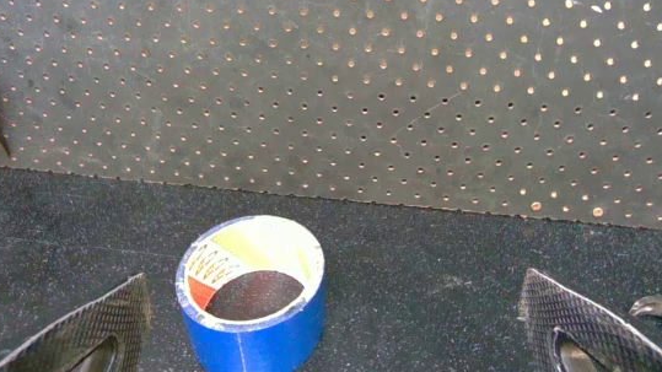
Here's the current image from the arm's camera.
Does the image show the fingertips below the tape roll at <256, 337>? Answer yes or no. no
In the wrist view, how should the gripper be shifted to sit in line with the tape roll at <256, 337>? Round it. left 4 cm, down 11 cm
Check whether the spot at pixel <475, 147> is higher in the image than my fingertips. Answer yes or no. yes
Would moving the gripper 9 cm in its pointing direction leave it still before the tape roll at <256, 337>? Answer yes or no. no
